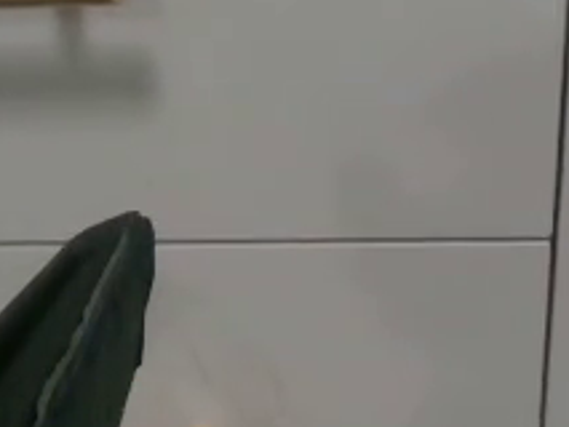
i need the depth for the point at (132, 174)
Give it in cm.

approximately 34.4 cm

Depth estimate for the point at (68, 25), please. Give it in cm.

approximately 31.0 cm

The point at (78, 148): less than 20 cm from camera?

no

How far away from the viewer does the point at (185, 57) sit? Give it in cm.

approximately 31.2 cm

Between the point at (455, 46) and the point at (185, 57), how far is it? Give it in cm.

approximately 9.3 cm

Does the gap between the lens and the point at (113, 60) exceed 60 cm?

no

